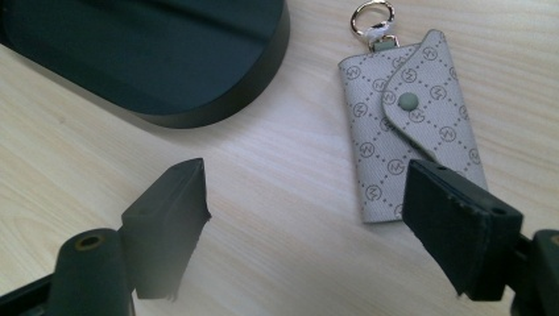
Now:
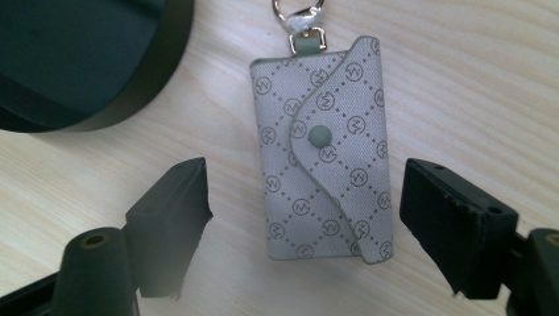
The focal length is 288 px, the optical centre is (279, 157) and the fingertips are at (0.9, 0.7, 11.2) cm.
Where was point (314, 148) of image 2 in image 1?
[404, 111]
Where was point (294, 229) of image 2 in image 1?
[391, 189]
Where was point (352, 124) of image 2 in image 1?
[434, 92]
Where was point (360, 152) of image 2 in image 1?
[445, 113]
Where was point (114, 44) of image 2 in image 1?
[226, 63]
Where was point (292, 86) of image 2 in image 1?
[377, 70]
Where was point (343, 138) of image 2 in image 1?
[428, 103]
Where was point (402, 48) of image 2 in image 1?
[462, 47]
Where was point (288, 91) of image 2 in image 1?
[374, 74]
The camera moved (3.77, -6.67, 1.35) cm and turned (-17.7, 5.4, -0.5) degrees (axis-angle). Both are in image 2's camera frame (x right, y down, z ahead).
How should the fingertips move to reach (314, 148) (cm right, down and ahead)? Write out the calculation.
In image 1: (404, 111)
Lens distortion: small
With the camera's turn undone = (404, 111) rotated by (17.7, -5.4, 0.5) degrees = (384, 17)
Shift in y = 17 - 148 = -131 px
Pixels from centre = 17 - 157 = -140 px
Depth = (focal length · move down - pixels from centre · move ahead) / shift = (288 · (-6.67) - (-140) · 1.35) / (-131) = (-1920.96 - (-189)) / (-131) = -1731.96 / (-131) = 13.2 cm
Right of the camera = (x - centre x) · depth / focal length = (314 - 279) · 13.2 / 288 = 1.6 cm
Down from the camera = (y - centre y) · depth / focal length = (148 - 157) · 13.2 / 288 = -0.4 cm
Offset = (right, down, depth) - fingertips = (1.6, -0.4, 13.2) - (0.9, 0.7, 11.2) = (0.7, -1.1, 2.0) cm
Between the fingers? no
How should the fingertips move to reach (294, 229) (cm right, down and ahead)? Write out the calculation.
In image 1: (391, 189)
Lens distortion: small
With the camera's turn undone = (391, 189) rotated by (17.7, -5.4, 0.5) degrees = (362, 100)
Shift in y = 100 - 229 = -129 px
Pixels from centre = 100 - 157 = -57 px
Depth = (focal length · move down - pixels from centre · move ahead) / shift = (288 · (-6.67) - (-57) · 1.35) / (-129) = (-1920.96 - (-76.95)) / (-129) = -1844.01 / (-129) = 14.3 cm
Right of the camera = (x - centre x) · depth / focal length = (294 - 279) · 14.3 / 288 = 0.7 cm
Down from the camera = (y - centre y) · depth / focal length = (229 - 157) · 14.3 / 288 = 3.6 cm
Offset = (right, down, depth) - fingertips = (0.7, 3.6, 14.3) - (0.9, 0.7, 11.2) = (-0.2, 2.9, 3.1) cm
Between the fingers? no
